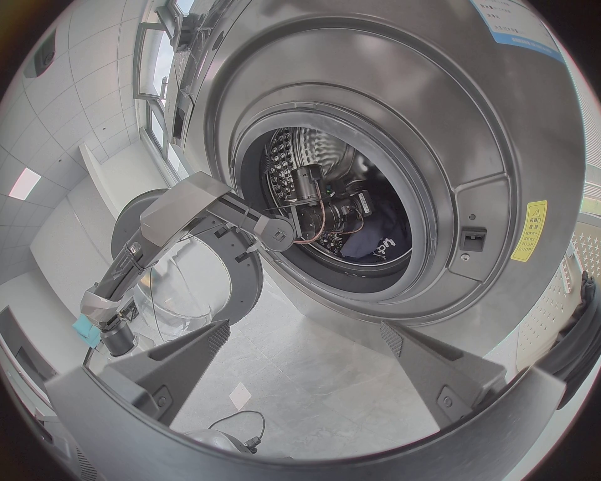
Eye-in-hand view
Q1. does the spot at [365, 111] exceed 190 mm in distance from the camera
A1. Nope

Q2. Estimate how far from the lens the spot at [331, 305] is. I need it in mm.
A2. 358 mm

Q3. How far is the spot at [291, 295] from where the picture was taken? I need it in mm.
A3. 526 mm

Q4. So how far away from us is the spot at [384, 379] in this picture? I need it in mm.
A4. 340 mm

